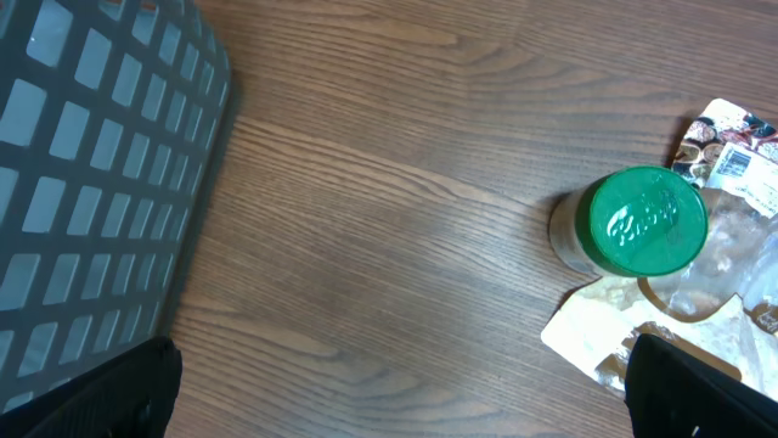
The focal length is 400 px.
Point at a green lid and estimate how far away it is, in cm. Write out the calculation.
Position in the image: (641, 214)
Edge pixels: (641, 167), (641, 275)
Size in the image = 275 - 167 = 108 px
Actual size ≈ 6.3 cm
Depth = focal length * actual size / size in the image = 400 * 6.3 / 108 = 23.3 cm
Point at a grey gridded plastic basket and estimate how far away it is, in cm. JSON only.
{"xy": [114, 65], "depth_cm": 19.5}
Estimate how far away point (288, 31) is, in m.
0.359
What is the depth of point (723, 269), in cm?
27.5
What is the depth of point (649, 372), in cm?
8.8
